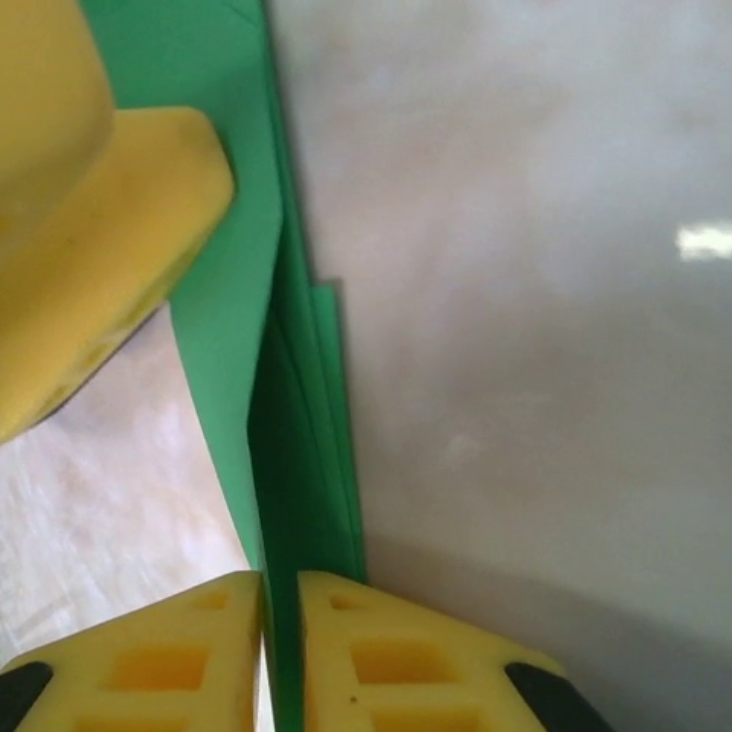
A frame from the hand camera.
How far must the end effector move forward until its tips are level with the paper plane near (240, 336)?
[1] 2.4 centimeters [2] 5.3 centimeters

[1]

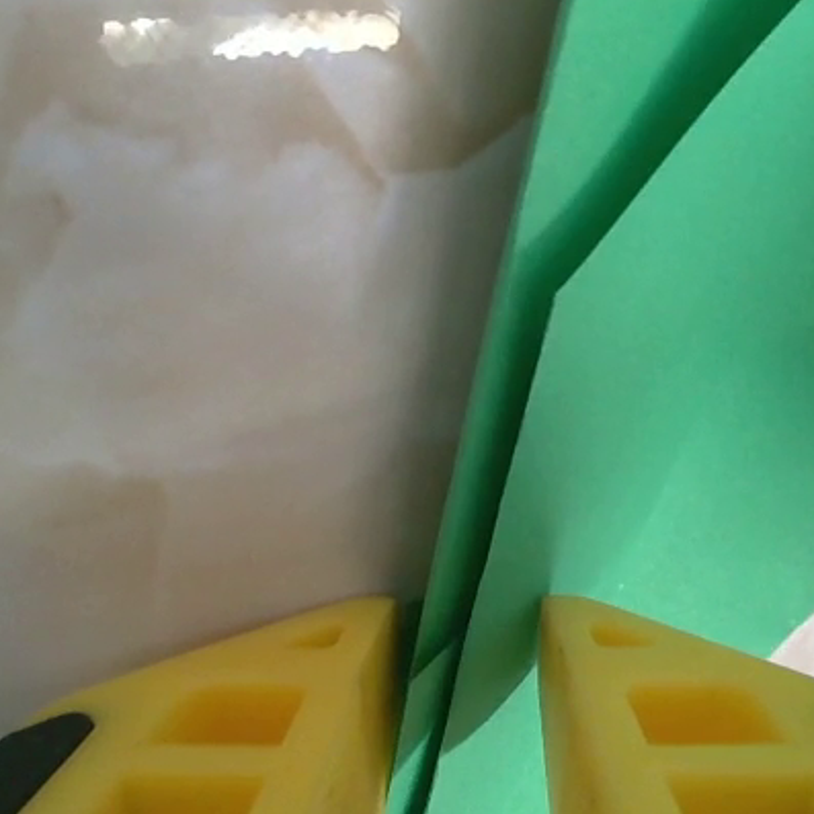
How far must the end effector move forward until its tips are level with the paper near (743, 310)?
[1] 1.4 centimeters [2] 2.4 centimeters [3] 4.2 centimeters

[2]

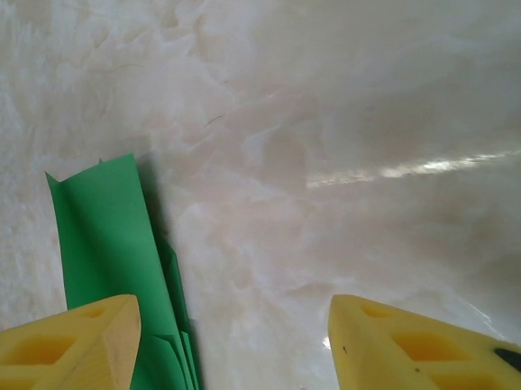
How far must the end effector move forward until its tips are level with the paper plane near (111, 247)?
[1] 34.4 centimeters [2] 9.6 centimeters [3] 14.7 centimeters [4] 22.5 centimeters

[2]

